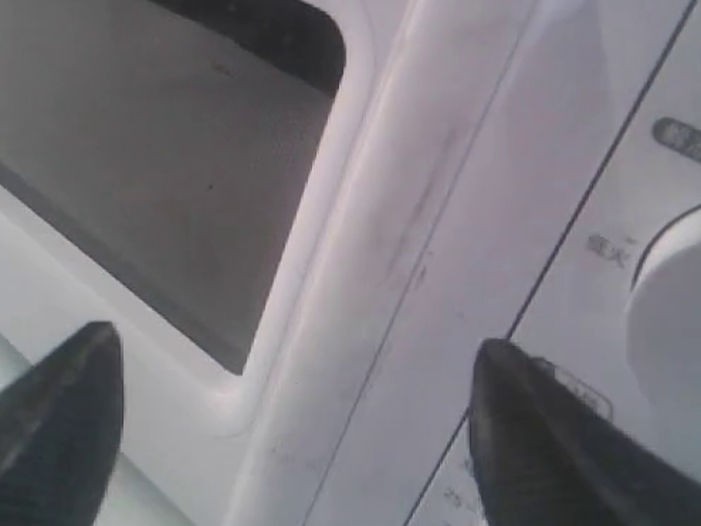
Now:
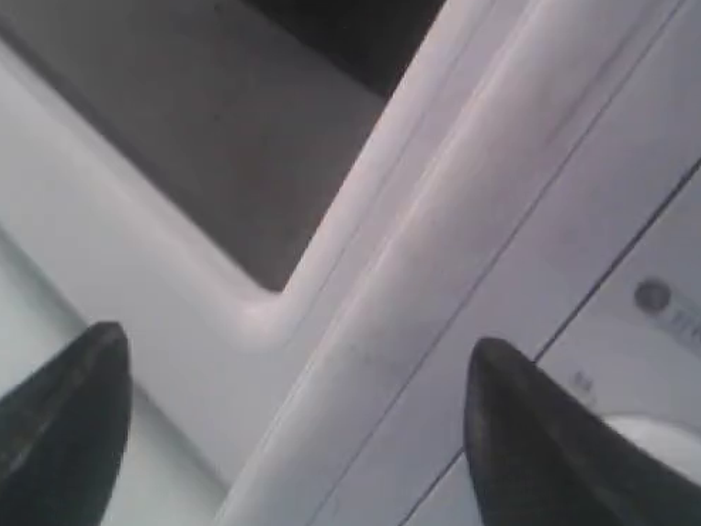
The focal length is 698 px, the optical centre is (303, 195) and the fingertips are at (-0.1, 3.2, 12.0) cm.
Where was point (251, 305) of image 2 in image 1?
[215, 390]
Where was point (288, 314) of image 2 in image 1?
[246, 400]
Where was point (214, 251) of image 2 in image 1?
[181, 335]
